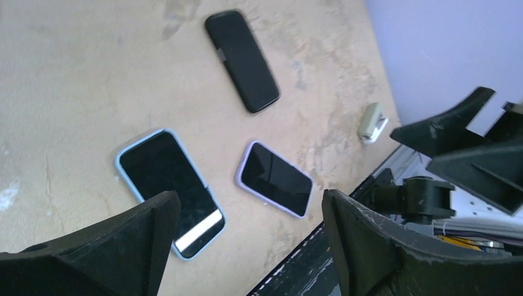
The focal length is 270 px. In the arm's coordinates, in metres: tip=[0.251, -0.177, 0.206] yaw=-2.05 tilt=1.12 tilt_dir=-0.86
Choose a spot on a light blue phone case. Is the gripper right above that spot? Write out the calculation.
Light blue phone case: pixel (140, 141)
Going straight down, the gripper lands at: (150, 193)
Error right in the picture ≈ -0.017 m
Error up in the picture ≈ 0.058 m
Picture right, in the arm's axes = (cos(yaw), sin(yaw)) = (cos(-2.05), sin(-2.05)) = (-0.461, -0.887)
Picture up, in the arm's axes = (-sin(yaw), cos(yaw)) = (0.887, -0.461)
Move = error right * picture right + error up * picture up = -0.017 * (-0.461, -0.887) + 0.058 * (0.887, -0.461) = (0.059, -0.012) m
Target = tip + move = (0.251, -0.177) + (0.059, -0.012) = (0.310, -0.189) m
Length of the move = sqrt(0.059^2 + (-0.012)^2) = 0.060 m
Lined up (within 0.02 m)? 0.060 >= 0.02, so no
